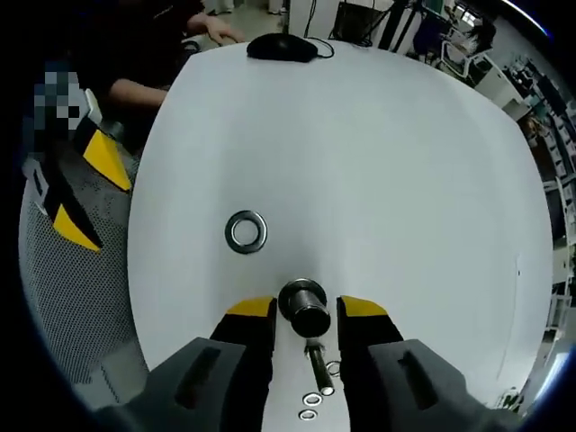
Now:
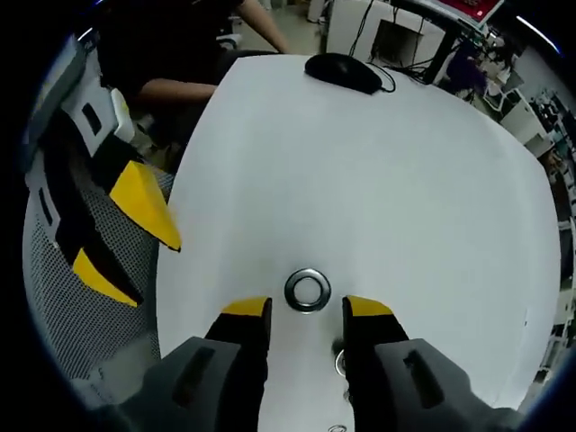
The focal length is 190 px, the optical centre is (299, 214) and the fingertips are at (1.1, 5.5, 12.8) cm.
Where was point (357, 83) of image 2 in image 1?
[296, 55]
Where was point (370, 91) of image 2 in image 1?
[307, 60]
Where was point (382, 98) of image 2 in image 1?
[323, 66]
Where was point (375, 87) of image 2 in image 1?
[312, 56]
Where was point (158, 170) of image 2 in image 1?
[122, 149]
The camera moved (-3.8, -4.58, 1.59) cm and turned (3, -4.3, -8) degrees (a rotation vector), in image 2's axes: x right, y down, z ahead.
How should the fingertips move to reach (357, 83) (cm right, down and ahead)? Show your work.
Match in image 1: (296, 55)
Lens distortion: too large to triangulate
Depth: about 20.5 cm
Right of the camera: about 8.0 cm
Down from the camera: about -17.9 cm
Offset = (right, down, depth) - fingertips = (8.0, -17.9, 20.5) - (1.1, 5.5, 12.8) = (6.9, -23.4, 7.7) cm
Between the fingers? no
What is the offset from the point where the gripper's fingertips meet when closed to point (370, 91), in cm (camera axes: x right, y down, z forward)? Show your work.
Match in image 1: (307, 60)
Lens distortion: too large to triangulate
Depth: about 20.9 cm
Right of the camera: about 9.8 cm
Down from the camera: about -17.0 cm
Offset = (right, down, depth) - fingertips = (9.8, -17.0, 20.9) - (1.1, 5.5, 12.8) = (8.7, -22.5, 8.1) cm
Between the fingers? no
